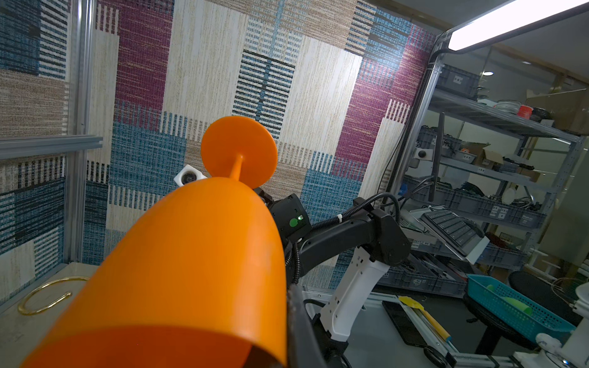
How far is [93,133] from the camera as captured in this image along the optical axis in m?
0.589

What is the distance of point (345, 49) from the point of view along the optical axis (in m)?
0.644

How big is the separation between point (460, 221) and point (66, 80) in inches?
52.83

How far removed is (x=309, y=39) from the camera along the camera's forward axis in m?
0.618

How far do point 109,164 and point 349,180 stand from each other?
2.579 feet

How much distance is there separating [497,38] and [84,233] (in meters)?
1.289

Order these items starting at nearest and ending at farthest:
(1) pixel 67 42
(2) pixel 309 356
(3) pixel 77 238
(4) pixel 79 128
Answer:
(2) pixel 309 356
(1) pixel 67 42
(4) pixel 79 128
(3) pixel 77 238

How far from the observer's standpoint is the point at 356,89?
68.5 cm

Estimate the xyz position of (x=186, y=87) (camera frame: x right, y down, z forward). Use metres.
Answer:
(-0.323, -0.270, 0.598)

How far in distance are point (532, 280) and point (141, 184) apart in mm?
2150

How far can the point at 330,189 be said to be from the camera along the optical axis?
0.760 m

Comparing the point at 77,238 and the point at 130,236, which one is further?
the point at 77,238

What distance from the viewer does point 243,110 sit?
64.0cm

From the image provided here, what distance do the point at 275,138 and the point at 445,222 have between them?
0.634 meters

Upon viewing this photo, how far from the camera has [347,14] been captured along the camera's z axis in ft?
2.029

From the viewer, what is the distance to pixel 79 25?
0.503 m

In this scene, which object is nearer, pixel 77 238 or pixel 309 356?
pixel 309 356

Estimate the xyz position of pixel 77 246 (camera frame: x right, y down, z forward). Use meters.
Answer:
(-0.714, 0.192, 0.654)

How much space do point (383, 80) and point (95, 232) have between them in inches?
41.82

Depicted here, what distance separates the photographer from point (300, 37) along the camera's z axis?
2.008 ft

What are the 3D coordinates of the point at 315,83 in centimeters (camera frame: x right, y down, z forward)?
(6.2, -29.6, 65.5)

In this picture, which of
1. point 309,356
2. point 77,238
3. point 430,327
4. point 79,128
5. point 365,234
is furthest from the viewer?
point 430,327

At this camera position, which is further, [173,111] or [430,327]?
[430,327]
